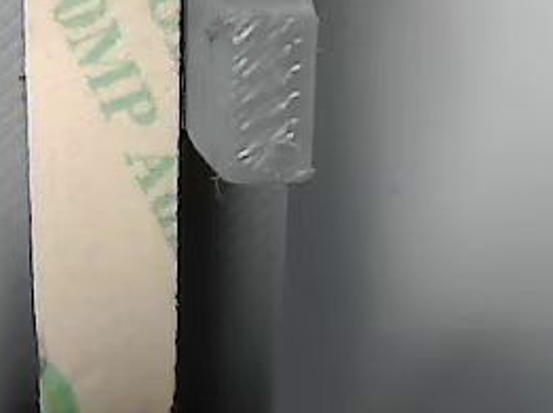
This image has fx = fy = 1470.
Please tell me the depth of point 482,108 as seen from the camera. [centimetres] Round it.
17 centimetres.
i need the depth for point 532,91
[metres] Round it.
0.17 metres.
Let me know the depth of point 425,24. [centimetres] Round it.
17 centimetres.
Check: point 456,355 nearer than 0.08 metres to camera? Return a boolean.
False
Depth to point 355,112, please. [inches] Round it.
7 inches.
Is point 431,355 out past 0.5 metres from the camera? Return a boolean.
False
